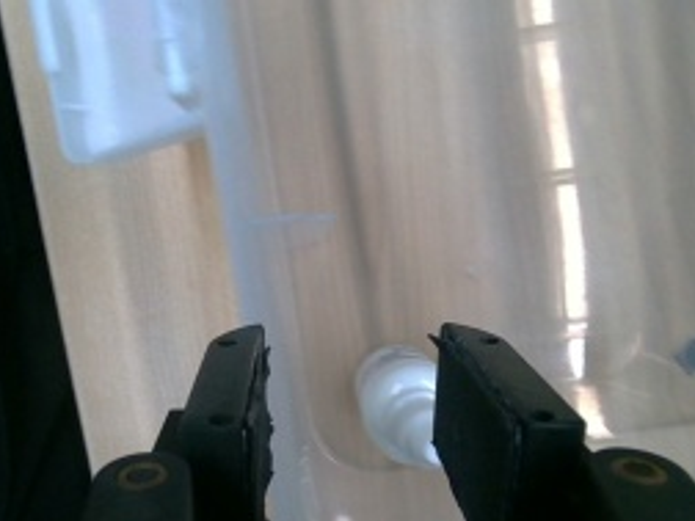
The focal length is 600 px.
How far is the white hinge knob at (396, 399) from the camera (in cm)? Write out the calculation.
Real size ~ 4.4 cm
Opposite edges: (393, 345), (400, 461)
Size in pixels = sqrt((400 - 393)**2 + (461 - 345)**2) = 116 px
Distance from the camera = focal length * real size / size in pixels = 600 * 4.4 / 116 = 22.8 cm
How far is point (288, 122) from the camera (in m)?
0.22
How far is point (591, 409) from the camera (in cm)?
22.9
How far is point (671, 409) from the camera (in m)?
0.23
